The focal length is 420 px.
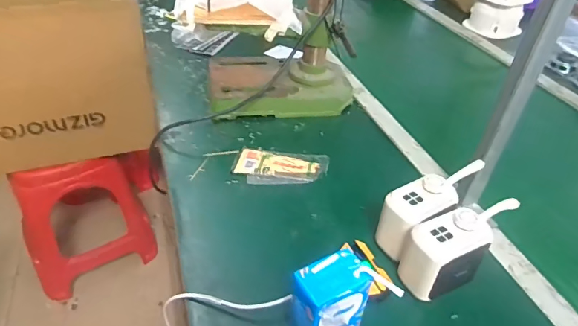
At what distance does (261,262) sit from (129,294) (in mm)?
1003

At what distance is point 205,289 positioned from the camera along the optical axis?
0.51 metres

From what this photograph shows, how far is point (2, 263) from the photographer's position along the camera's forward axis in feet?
4.79

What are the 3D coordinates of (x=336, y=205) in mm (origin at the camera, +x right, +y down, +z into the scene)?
(69, 62, 612)

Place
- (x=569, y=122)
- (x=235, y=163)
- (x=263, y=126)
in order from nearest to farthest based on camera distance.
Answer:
(x=235, y=163)
(x=263, y=126)
(x=569, y=122)

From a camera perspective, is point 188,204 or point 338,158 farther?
point 338,158

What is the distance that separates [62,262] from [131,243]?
0.21m

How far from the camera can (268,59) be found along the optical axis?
3.031 feet

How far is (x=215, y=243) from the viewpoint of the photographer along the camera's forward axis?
568mm

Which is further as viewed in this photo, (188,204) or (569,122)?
(569,122)

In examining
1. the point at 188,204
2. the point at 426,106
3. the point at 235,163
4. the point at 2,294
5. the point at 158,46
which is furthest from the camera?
the point at 426,106

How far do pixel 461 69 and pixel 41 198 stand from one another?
4.618 feet

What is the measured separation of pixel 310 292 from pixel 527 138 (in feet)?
2.83

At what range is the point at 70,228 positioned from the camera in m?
1.60

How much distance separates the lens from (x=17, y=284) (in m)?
1.41

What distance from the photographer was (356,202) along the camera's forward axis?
0.61 m

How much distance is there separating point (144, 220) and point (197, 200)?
900 millimetres

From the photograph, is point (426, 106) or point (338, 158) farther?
point (426, 106)

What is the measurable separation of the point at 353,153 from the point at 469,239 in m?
0.29

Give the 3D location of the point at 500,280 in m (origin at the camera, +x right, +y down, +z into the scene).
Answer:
(0.263, 0.147, 0.525)

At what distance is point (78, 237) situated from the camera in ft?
5.19

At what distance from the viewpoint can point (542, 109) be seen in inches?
38.12

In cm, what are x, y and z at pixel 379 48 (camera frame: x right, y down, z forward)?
(38.6, -48.8, 180.0)
